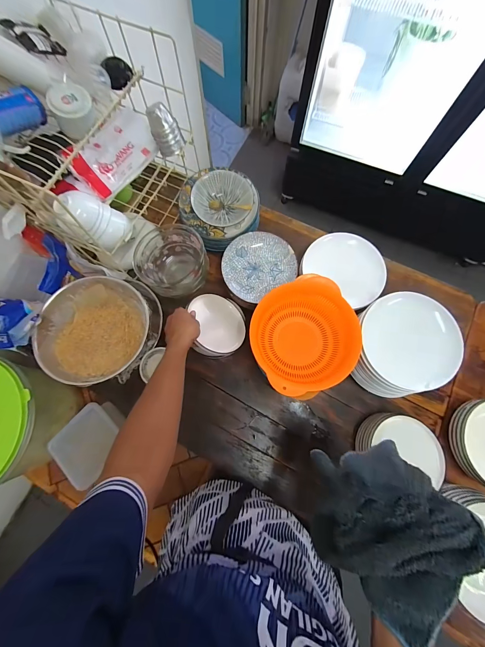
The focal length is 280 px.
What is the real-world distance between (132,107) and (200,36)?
4.268 ft

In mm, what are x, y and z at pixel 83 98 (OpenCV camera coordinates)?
(-310, -440, 514)

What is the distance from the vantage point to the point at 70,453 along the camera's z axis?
0.652 metres

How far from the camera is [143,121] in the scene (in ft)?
2.314

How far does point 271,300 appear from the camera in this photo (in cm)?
62.5

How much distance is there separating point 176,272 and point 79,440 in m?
0.477

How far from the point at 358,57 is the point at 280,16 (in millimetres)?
695

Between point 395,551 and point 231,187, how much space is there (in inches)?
31.99

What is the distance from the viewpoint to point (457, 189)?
1.496 m

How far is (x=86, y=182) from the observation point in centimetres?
63.5

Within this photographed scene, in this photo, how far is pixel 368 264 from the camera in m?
0.693

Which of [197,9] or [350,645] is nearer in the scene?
[350,645]

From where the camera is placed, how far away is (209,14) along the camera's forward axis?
1408mm

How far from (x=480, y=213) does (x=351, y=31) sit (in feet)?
3.254

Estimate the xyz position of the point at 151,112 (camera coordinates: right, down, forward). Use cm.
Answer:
(-21.6, -50.0, 62.6)

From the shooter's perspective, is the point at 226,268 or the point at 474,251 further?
the point at 474,251

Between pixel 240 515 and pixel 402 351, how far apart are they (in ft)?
1.535

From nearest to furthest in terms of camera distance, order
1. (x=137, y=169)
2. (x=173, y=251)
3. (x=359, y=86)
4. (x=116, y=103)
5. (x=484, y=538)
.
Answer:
(x=484, y=538) < (x=116, y=103) < (x=137, y=169) < (x=173, y=251) < (x=359, y=86)

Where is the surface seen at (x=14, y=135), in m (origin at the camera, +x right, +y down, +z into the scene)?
(-0.475, -0.393, 0.550)

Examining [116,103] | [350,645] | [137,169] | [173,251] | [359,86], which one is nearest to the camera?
[350,645]

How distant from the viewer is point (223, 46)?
154.5 cm

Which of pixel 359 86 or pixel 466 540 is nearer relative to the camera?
pixel 466 540

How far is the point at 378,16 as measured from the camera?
1.029m
